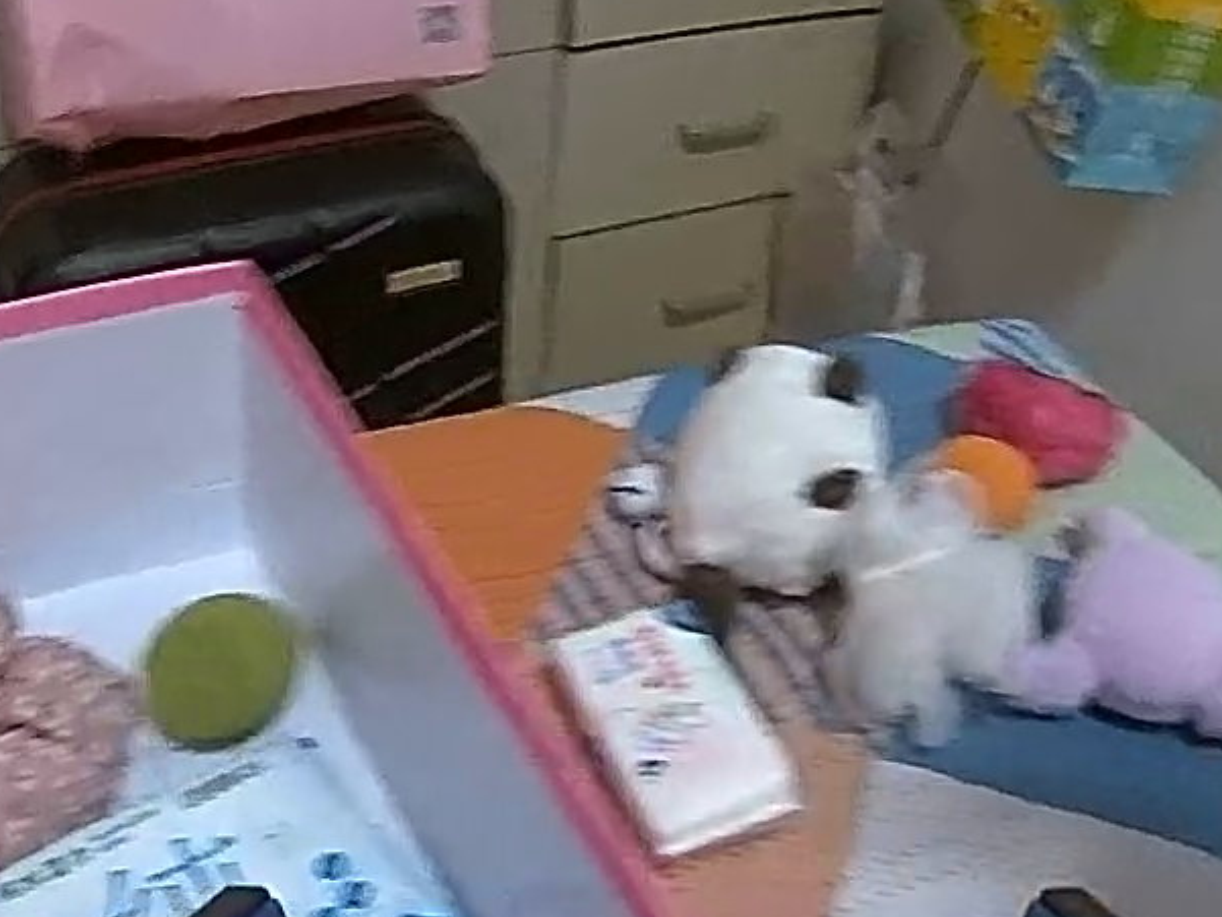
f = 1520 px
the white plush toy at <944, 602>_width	5.9 centimetres
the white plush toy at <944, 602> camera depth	45.0 centimetres
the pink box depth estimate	44.5 centimetres
